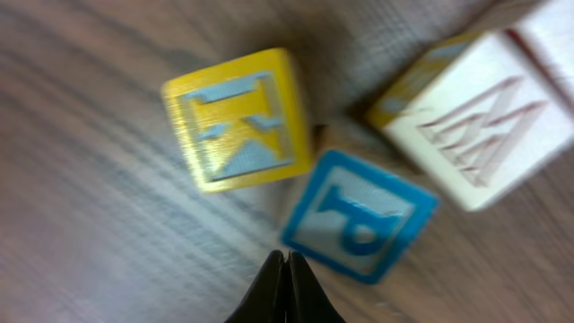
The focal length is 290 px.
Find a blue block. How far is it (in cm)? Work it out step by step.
Pixel: (363, 211)
Edges: (304, 193), (409, 244)
Apparent span = √((409 − 304)² + (244 − 193)²) = 117 px
Actual span ≈ 2.9 cm
Depth = focal length × actual span / apparent span = 290 × 2.9 / 117 = 7.2 cm
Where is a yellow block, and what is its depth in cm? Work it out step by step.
Pixel: (234, 104)
Edges: (180, 141), (302, 106)
Apparent span = √((302 − 180)² + (141 − 106)²) = 127 px
Actual span ≈ 3.1 cm
Depth = focal length × actual span / apparent span = 290 × 3.1 / 127 = 7.1 cm
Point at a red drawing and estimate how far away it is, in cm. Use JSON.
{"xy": [477, 155], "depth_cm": 6.5}
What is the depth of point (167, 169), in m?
0.108
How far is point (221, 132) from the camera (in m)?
0.070
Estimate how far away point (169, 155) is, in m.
0.106
